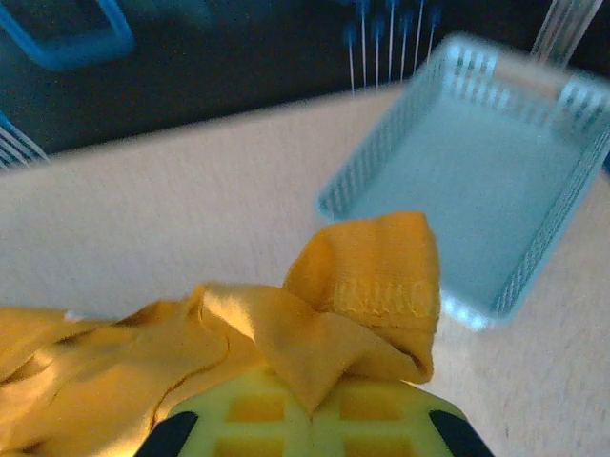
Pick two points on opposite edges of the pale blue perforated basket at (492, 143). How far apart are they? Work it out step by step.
Actual size ~ 22.1 cm
Edges: (399, 99), (564, 228)
Apparent size = sqrt((564 - 399)**2 + (228 - 99)**2) = 209 px
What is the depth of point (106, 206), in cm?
52.6
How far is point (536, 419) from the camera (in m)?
0.340
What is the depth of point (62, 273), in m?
0.488
